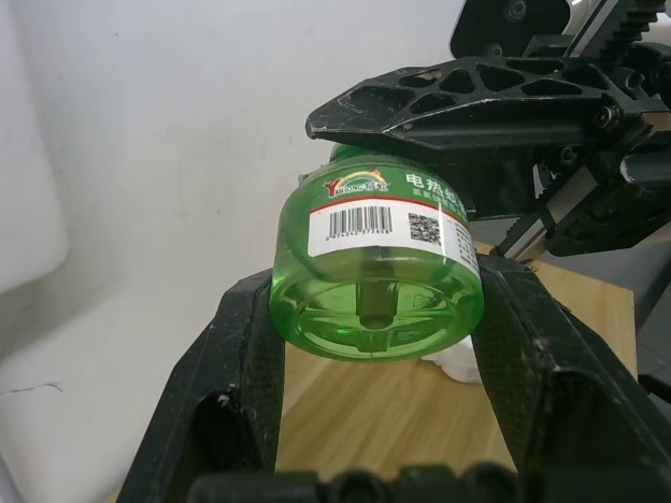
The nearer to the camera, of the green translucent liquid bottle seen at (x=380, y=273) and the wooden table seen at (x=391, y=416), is the green translucent liquid bottle.
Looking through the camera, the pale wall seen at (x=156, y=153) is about 21.5 cm away.
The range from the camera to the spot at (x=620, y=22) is 10.3 cm.
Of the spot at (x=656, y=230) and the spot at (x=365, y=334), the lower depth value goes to the spot at (x=365, y=334).
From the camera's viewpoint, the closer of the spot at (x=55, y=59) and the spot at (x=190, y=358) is the spot at (x=190, y=358).
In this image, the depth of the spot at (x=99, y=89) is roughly 17.6 cm.
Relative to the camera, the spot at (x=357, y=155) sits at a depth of 9.4 cm.
